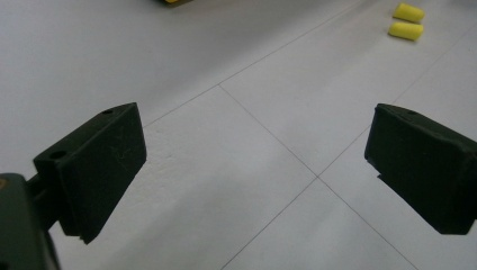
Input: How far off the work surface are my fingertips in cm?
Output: The drop is 4.1 centimetres.
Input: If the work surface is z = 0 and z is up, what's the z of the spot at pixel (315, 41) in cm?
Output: It's 0.0 centimetres up.
